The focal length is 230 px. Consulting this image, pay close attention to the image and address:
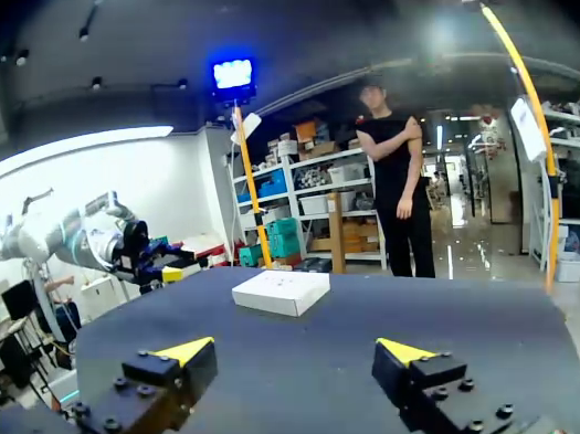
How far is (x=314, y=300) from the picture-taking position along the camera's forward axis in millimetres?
488

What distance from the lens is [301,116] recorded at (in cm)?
354.6

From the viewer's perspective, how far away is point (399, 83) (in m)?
2.824

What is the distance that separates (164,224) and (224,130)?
2018 mm

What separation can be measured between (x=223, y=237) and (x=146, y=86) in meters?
2.923

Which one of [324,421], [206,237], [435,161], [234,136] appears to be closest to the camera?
[324,421]

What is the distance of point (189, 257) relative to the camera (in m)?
0.492

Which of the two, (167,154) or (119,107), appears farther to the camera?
(167,154)

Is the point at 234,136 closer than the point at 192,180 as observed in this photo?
Yes

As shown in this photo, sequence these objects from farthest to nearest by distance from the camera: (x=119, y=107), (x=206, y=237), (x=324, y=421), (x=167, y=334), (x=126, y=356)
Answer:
(x=119, y=107) → (x=206, y=237) → (x=167, y=334) → (x=126, y=356) → (x=324, y=421)

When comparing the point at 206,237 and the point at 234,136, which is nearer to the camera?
the point at 234,136

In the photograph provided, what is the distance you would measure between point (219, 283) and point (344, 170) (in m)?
2.289

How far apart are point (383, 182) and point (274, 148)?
2.343 metres

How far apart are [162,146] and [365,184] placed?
311.2cm

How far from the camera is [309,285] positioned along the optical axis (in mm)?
499

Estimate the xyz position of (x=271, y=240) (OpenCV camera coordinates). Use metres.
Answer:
(-0.244, 0.301, 3.002)

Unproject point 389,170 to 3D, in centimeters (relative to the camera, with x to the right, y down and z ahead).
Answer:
(61.5, -30.7, 134.1)

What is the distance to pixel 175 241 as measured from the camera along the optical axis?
129.48 inches

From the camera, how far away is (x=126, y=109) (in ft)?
8.630

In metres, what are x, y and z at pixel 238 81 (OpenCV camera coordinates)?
(-0.336, -0.913, 1.319)

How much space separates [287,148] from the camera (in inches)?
119.81

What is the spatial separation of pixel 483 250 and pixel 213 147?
4.567m

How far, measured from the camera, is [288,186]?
3153mm
